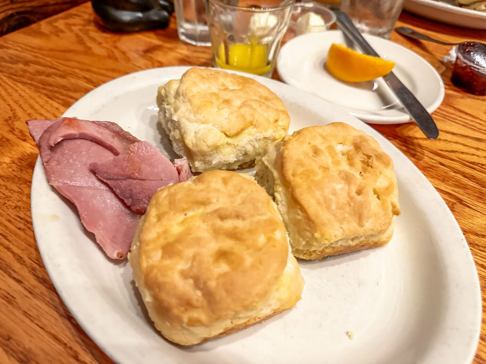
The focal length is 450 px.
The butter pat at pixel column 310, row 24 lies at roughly 46.1 cm from the camera.
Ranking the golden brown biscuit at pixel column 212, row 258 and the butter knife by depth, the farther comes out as the butter knife.
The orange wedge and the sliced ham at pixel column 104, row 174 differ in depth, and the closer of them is the sliced ham.
